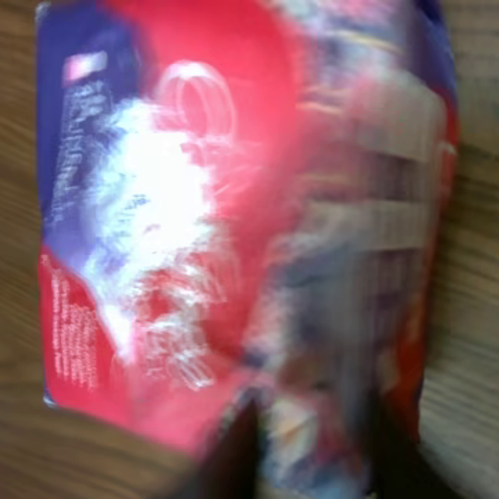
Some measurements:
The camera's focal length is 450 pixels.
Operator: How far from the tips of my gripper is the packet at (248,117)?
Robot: Distance is 70 mm.
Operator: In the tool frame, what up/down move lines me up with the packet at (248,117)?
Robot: Move the gripper 54 mm up.
